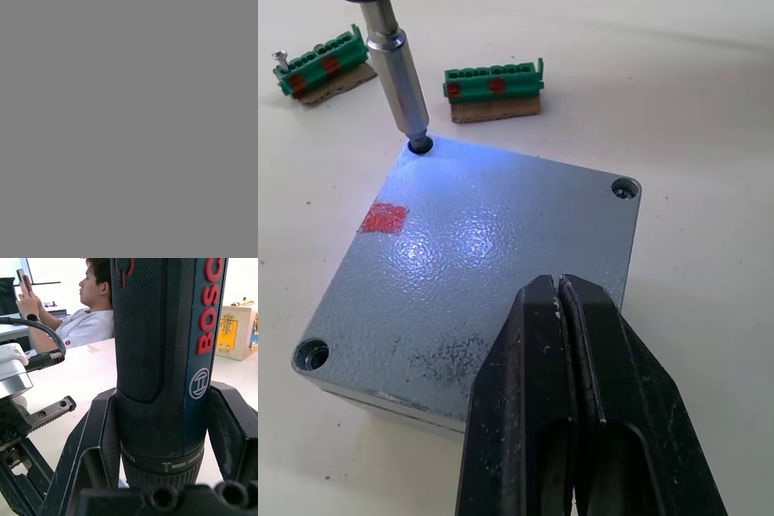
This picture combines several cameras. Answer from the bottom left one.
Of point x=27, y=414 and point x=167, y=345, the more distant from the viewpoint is point x=27, y=414.
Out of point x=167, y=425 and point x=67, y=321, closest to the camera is point x=167, y=425.
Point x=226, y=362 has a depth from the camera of 51.3 centimeters.
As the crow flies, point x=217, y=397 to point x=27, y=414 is 14.9 centimeters.
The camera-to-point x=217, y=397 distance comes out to 7.5 centimeters.
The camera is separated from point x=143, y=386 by 7.2 centimeters.
